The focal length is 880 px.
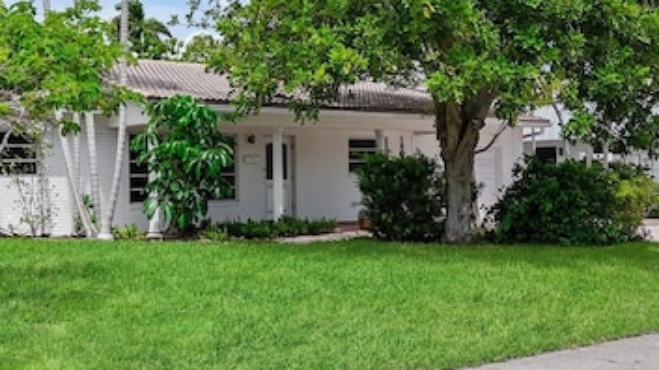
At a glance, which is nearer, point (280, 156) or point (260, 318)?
point (260, 318)

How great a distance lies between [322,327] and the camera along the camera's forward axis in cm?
806

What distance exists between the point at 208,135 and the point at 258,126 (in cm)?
247

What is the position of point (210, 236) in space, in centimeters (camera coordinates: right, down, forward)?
(-220, 94, 1602)

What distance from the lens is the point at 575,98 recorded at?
465 inches

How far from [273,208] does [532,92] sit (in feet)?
25.8

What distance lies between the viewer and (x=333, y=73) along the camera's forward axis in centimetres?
1243

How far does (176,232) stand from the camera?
16507 millimetres

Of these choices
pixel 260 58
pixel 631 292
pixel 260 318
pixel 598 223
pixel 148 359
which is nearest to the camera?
pixel 148 359

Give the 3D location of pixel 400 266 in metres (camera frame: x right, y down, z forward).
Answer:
(0.93, 1.08, 11.79)

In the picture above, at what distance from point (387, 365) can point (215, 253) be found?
630 centimetres

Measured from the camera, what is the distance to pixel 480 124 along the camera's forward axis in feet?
49.9

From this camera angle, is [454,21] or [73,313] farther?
[454,21]

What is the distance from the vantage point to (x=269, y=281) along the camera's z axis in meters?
10.4

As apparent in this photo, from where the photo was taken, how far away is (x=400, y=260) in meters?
12.4

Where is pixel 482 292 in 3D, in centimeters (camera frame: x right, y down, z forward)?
(171, 120, 1003)

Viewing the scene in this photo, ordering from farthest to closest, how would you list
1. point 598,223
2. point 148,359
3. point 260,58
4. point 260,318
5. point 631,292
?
point 598,223 > point 260,58 > point 631,292 > point 260,318 > point 148,359

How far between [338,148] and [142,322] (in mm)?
12726

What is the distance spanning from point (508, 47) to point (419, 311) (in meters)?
4.70

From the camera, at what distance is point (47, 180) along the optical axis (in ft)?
55.0

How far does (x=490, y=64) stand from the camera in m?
11.4

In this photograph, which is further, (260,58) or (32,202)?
(32,202)

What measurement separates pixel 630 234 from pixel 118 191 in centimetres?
942
